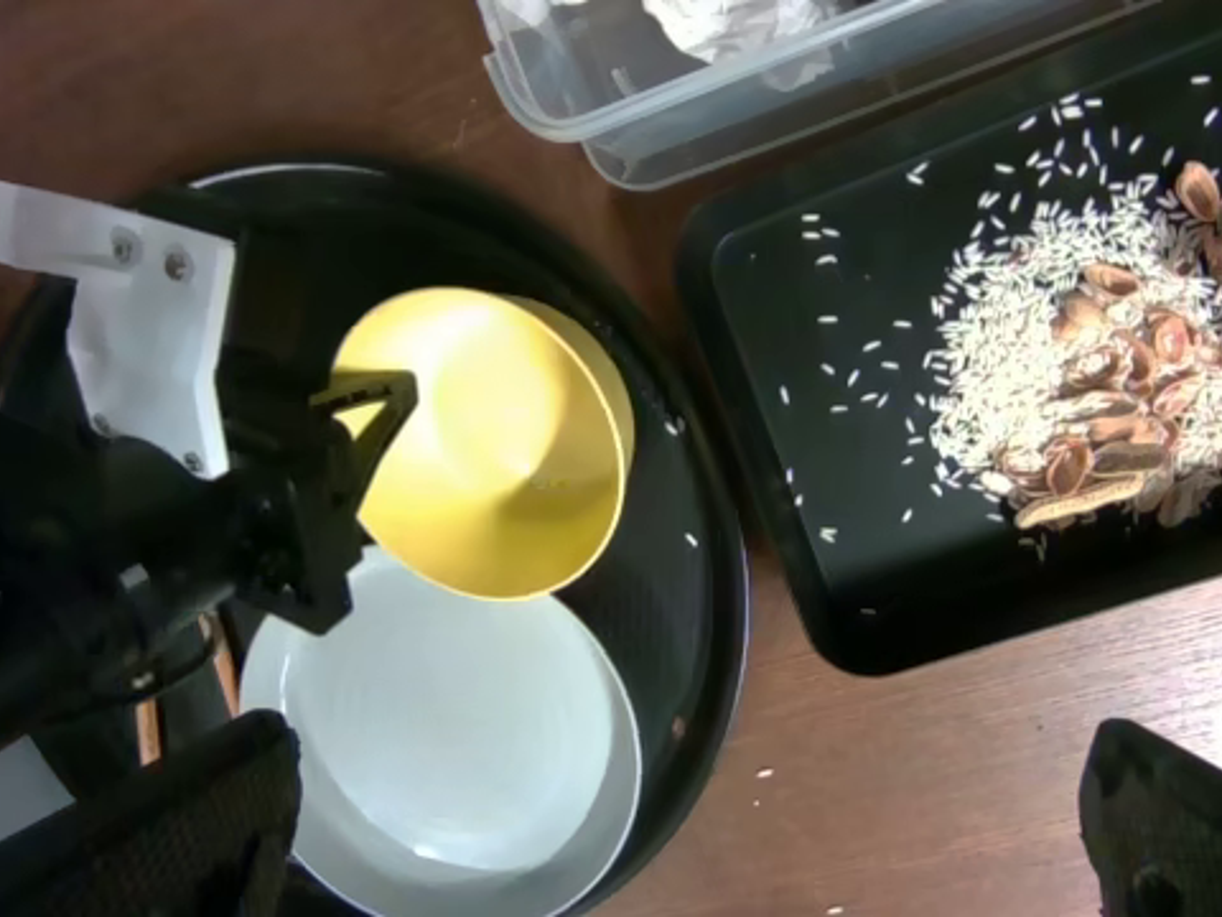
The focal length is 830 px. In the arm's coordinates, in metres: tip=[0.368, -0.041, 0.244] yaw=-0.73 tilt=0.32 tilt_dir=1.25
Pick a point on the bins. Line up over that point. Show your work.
Bins: pixel (1101, 548)
Where the gripper would land: (768, 459)
Offset right in the image ≈ 0.131 m
Offset up in the image ≈ -0.033 m
Image right, in the arm's axes = (cos(yaw), sin(yaw)) = (cos(-0.73), sin(-0.73)) = (0.745, -0.667)
Image up, in the arm's axes = (-sin(yaw), cos(yaw)) = (0.667, 0.745)
Move = offset right · image right + offset up · image up = 0.131 · (0.745, -0.667) + (-0.033) · (0.667, 0.745) = (0.076, -0.112) m
Goal = tip + move = (0.368, -0.041) + (0.076, -0.112) = (0.444, -0.153) m
Length of the move = √(0.076² + (-0.112)²) = 0.135 m
Already lined up (within 0.02 m)? 0.135 ≥ 0.02, so no
